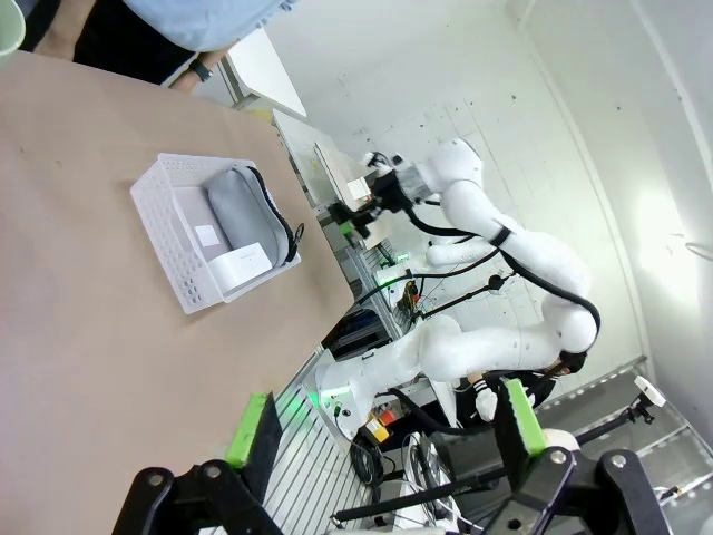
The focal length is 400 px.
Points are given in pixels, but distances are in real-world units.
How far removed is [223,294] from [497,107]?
10.427 feet

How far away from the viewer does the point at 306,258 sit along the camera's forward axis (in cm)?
96.8

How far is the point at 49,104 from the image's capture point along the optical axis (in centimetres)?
37.6

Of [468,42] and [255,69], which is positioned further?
[468,42]

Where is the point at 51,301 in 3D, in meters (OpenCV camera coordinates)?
(-0.304, 0.028, 0.319)

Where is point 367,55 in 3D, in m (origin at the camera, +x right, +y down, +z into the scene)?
(0.080, -1.842, 3.072)

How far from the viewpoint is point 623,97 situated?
2.06 meters

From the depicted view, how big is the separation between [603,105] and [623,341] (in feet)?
7.02

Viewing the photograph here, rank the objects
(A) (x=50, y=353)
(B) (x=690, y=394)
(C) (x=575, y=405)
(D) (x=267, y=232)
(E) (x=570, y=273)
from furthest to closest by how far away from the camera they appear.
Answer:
(C) (x=575, y=405) → (B) (x=690, y=394) → (E) (x=570, y=273) → (D) (x=267, y=232) → (A) (x=50, y=353)

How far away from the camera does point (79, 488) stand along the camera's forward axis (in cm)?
26.1

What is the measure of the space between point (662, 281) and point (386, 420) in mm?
2658

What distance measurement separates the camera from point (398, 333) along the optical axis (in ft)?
6.66

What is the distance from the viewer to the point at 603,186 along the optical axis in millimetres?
2877

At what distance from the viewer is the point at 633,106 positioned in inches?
78.82

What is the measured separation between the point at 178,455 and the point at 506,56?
354.8 cm

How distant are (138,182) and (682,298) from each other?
3205 mm

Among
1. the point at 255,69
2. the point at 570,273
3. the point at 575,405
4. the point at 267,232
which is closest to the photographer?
the point at 267,232

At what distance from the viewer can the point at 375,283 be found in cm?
204.5

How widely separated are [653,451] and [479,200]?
302.1 cm

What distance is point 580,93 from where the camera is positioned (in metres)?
2.53

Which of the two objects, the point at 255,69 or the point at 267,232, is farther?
the point at 255,69

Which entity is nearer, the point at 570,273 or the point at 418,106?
the point at 570,273

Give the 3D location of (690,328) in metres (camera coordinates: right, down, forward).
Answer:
(2.455, 0.404, 2.239)
